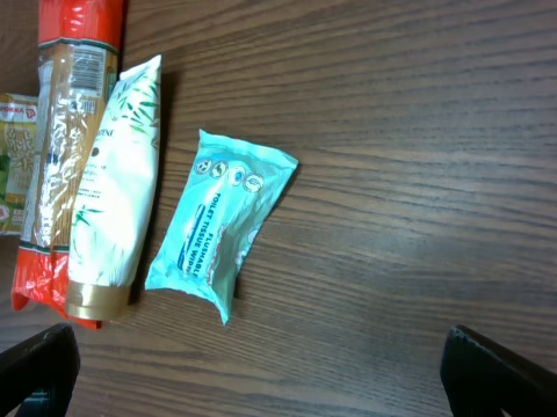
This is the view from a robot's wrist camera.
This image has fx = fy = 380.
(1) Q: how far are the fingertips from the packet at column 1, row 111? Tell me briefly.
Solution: It measures 36.1 cm.
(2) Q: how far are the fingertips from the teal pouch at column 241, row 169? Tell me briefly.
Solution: It measures 17.9 cm.
